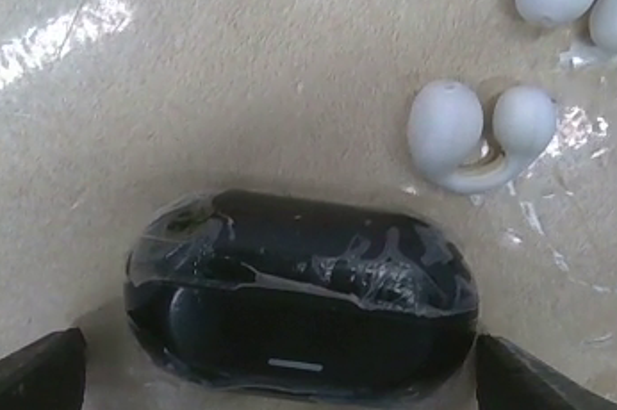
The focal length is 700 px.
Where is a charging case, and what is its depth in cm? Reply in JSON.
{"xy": [266, 295], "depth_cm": 12.2}
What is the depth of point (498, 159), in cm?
13.7
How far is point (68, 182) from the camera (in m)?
0.142
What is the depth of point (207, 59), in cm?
13.5
